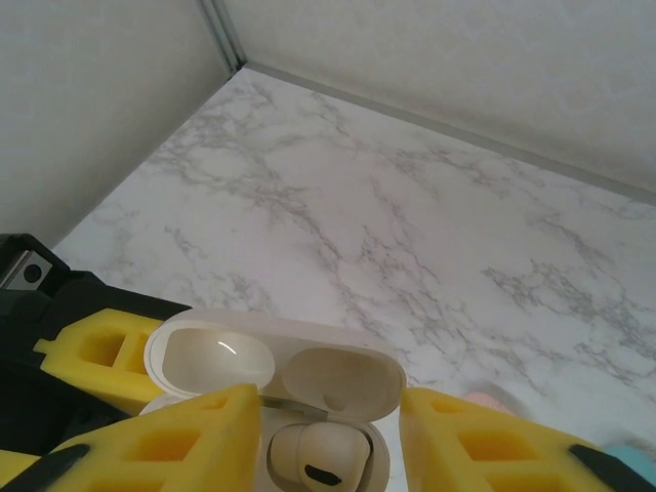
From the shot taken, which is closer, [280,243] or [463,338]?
[463,338]

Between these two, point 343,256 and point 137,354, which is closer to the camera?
point 137,354

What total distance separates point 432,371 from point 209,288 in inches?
11.40

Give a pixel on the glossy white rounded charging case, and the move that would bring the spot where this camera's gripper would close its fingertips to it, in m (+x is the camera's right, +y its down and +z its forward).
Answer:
(343, 381), offset (0.003, -0.004, 0.001)

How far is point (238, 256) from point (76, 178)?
1.113 ft

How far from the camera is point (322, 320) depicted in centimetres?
46.7

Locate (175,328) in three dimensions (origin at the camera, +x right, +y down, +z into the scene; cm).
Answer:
(-3.4, 1.7, 8.9)

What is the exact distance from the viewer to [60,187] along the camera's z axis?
0.640m

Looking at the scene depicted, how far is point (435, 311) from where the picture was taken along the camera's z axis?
44.6cm

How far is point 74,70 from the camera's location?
58.7 centimetres

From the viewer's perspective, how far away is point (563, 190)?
0.489m

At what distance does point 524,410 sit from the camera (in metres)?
0.380

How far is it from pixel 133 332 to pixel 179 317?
1.03 inches

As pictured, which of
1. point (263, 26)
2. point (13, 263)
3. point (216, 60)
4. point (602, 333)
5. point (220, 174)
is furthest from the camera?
point (216, 60)

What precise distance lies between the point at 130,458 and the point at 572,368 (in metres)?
0.431

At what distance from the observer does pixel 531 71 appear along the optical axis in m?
0.451

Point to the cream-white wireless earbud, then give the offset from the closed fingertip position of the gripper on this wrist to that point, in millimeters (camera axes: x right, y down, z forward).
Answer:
(313, 456), offset (-4, 10, -5)

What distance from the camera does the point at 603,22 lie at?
372mm

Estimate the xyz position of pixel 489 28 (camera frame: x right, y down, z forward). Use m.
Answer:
(0.178, -0.244, 0.442)
